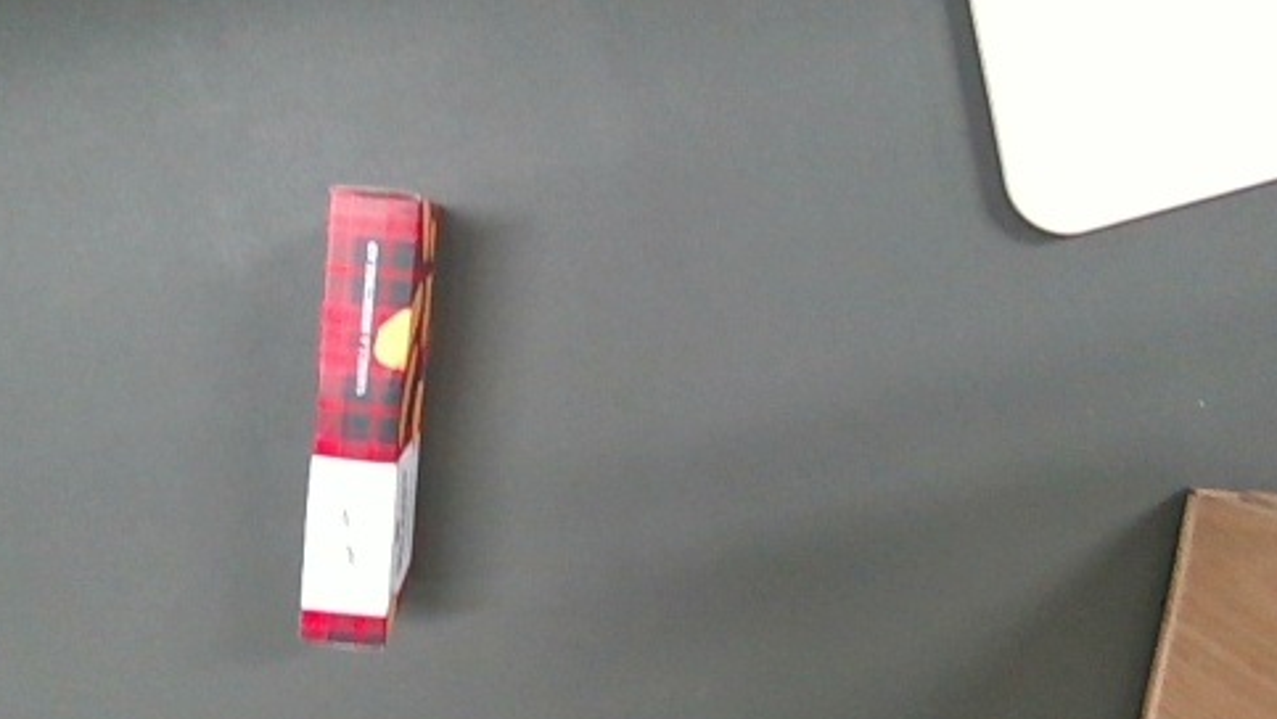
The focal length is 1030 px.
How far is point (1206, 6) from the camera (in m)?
0.520
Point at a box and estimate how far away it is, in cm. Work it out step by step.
Location: (368, 413)
Edge pixels: (351, 642), (385, 191)
Size in pixels = √((385 − 351)² + (642 − 191)²) = 452 px
Actual size ≈ 21.2 cm
Distance from the camera = focal length × actual size ÷ size in pixels = 1030 × 21.2 ÷ 452 = 48.3 cm
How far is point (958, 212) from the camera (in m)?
0.544
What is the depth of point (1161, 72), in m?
0.526
